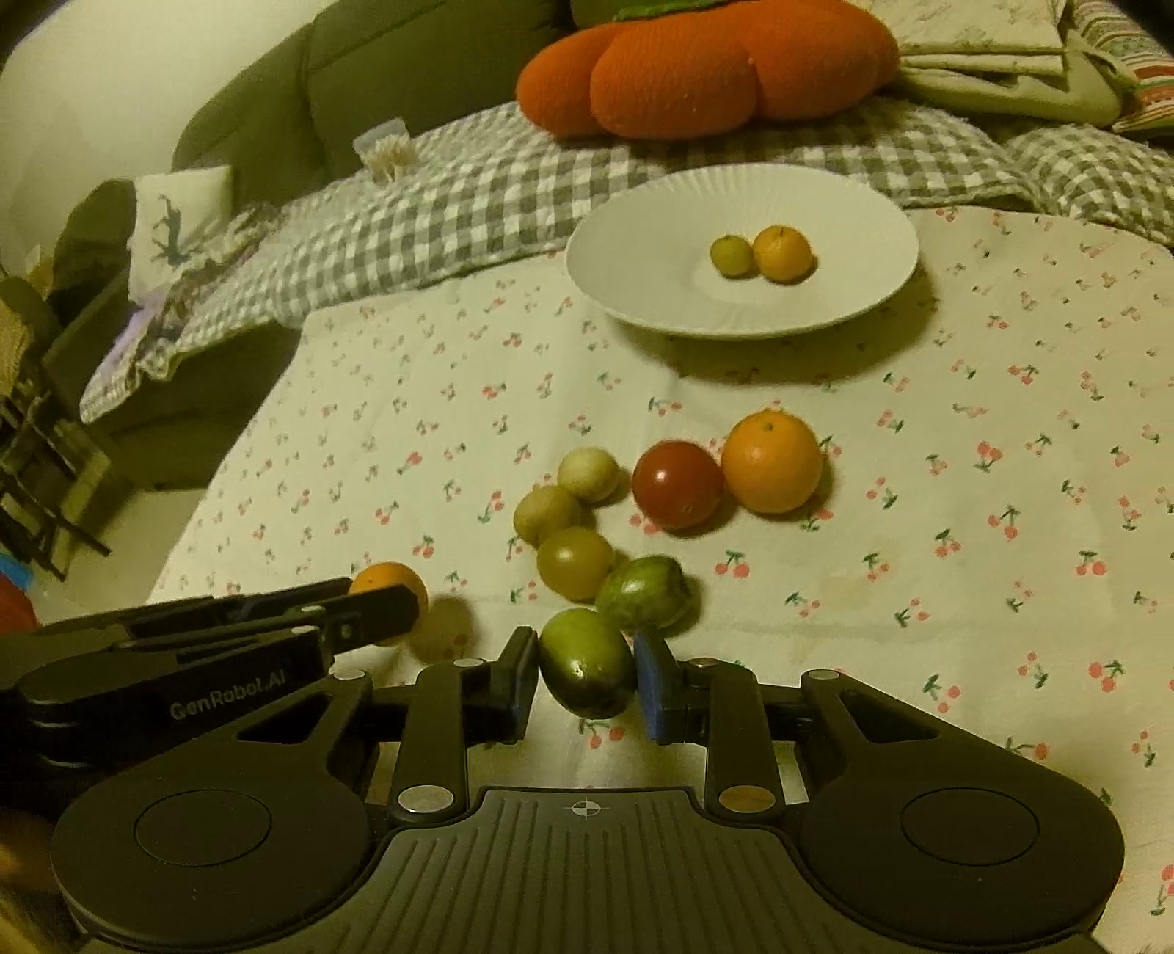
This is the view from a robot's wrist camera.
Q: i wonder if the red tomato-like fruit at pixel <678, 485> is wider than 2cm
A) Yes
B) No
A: A)
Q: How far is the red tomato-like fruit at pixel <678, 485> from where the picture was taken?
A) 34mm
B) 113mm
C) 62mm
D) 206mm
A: D)
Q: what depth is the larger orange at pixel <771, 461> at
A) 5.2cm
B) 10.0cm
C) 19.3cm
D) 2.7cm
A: C)
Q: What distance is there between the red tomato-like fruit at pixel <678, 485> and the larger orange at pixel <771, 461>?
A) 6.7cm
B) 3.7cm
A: B)
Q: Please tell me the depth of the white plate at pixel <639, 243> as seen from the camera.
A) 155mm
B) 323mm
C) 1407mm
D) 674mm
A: B)
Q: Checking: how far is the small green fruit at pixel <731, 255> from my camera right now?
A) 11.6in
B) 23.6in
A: A)
